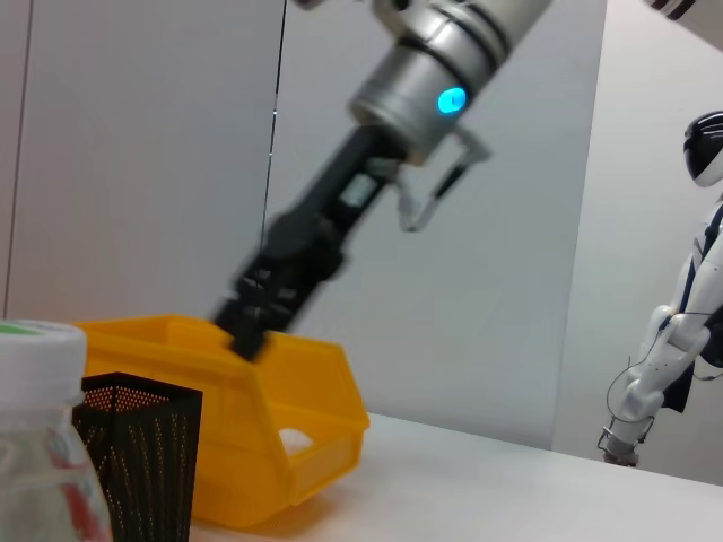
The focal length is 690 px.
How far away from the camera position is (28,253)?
0.573m

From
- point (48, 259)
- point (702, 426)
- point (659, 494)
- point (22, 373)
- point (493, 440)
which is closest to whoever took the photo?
point (22, 373)

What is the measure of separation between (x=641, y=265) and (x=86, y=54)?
1.937 m

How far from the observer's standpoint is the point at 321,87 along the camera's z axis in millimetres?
898

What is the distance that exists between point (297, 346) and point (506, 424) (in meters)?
0.341

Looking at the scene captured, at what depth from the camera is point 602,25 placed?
31.23 inches

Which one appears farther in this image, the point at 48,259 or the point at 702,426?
the point at 702,426

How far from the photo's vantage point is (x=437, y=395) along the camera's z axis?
85.1 cm

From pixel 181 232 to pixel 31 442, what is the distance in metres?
0.602

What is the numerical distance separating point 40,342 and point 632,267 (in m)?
2.218

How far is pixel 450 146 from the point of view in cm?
84.5

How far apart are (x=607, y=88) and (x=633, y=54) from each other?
4.96 inches

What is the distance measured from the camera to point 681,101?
2.130 meters

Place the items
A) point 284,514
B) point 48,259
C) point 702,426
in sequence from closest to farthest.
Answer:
1. point 284,514
2. point 48,259
3. point 702,426

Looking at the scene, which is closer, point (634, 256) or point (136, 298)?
point (136, 298)

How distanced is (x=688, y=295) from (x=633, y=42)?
828mm

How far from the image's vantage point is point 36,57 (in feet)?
1.828

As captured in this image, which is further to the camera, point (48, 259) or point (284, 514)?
point (48, 259)

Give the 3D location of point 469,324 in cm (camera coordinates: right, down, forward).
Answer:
(14.1, 6.2, 83.8)

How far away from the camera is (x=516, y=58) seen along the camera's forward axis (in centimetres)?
81.8

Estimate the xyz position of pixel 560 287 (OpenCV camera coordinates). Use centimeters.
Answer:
(24.0, 1.5, 80.2)

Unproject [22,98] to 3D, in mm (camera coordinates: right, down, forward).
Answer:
(-262, -139, 549)

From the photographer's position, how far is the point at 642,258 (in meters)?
2.167
